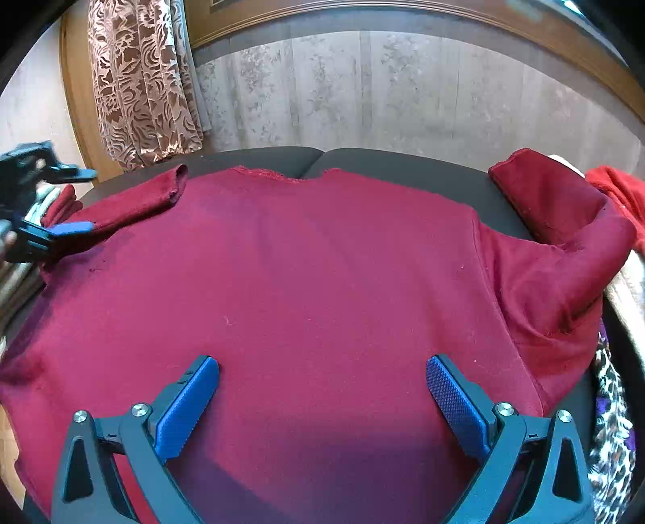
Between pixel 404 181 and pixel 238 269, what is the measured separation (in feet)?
0.737

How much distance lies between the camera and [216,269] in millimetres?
152

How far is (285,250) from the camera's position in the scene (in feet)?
0.521

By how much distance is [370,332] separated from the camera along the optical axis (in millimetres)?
123

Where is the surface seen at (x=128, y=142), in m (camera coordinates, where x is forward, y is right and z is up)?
(0.481, -0.568, 0.409)

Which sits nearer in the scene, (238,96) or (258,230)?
(258,230)

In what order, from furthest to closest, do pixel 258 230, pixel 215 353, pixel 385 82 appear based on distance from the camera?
pixel 385 82, pixel 258 230, pixel 215 353

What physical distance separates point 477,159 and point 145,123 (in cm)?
83.5

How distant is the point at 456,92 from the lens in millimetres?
328

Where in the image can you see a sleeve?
[133,202]

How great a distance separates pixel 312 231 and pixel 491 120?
48.2 centimetres

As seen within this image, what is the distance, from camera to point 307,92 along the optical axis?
1.465 ft

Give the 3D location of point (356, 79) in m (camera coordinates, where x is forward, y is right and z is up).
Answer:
(0.389, 0.075, 0.422)

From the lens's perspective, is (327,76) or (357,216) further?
(327,76)

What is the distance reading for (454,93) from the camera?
33.2 cm

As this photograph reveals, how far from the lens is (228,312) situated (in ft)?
0.431

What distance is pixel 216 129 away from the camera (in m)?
0.588

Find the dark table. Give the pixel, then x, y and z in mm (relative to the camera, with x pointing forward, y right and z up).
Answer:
(403, 165), at (301, 113, 158)

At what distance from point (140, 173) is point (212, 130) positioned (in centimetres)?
26.9
